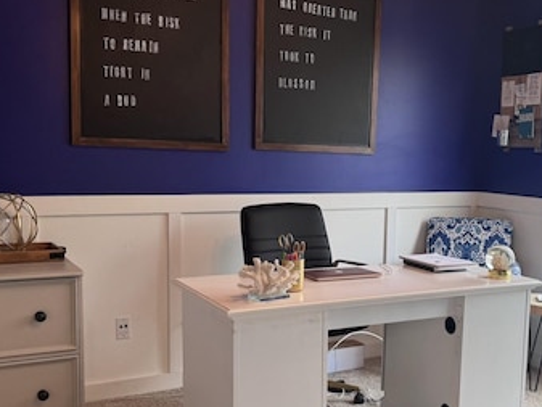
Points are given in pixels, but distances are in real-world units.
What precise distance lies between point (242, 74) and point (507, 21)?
1760 millimetres

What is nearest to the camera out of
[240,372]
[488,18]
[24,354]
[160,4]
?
[240,372]

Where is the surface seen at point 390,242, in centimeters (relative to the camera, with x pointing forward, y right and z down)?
(455, 74, 24)

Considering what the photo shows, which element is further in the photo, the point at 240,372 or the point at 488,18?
the point at 488,18

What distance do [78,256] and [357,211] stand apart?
163 centimetres

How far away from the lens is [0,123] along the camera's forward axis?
363 centimetres

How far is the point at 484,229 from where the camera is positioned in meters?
4.47

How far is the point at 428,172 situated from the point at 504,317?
182 centimetres

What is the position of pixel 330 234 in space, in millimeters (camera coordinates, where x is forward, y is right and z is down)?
(4376, 354, 182)

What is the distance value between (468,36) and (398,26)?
0.56 m

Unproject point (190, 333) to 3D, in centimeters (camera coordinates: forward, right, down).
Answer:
(288, -31, 50)

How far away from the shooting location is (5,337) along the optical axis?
123 inches

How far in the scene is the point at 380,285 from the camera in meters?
2.92

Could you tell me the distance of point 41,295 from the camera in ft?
10.4

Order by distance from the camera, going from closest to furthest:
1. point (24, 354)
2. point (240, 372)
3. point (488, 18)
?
point (240, 372), point (24, 354), point (488, 18)

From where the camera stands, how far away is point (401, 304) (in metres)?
2.85

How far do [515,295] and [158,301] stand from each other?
6.20 feet

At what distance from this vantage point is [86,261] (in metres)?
3.81

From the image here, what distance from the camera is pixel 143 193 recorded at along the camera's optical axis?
154 inches

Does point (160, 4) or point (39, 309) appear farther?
point (160, 4)

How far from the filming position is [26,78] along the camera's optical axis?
3.66 metres

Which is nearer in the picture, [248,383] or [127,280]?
[248,383]

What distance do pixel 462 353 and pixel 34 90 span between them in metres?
2.32
